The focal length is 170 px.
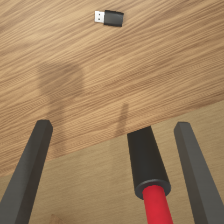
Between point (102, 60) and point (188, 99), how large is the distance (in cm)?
16.2

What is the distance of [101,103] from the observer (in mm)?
293

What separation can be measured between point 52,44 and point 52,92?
0.251 ft

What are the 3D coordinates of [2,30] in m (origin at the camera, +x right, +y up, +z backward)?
(-0.147, 0.109, -0.228)

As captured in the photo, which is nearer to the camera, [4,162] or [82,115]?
[82,115]

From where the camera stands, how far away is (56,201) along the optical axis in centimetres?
218.1

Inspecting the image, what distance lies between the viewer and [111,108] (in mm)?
299

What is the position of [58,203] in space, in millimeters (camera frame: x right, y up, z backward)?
(-693, -1199, -2213)

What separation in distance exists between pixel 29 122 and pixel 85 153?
4.784 feet

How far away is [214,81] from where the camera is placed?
0.895ft

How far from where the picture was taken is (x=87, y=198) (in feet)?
7.08

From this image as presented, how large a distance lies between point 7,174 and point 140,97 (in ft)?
1.16

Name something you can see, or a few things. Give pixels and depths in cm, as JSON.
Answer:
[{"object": "plug", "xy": [110, 17], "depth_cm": 21.3}]

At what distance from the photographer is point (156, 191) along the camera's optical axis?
380 mm

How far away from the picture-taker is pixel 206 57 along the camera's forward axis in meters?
0.25

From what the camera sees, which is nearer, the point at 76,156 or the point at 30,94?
the point at 30,94

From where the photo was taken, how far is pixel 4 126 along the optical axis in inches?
12.46

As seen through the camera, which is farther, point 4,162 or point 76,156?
point 76,156
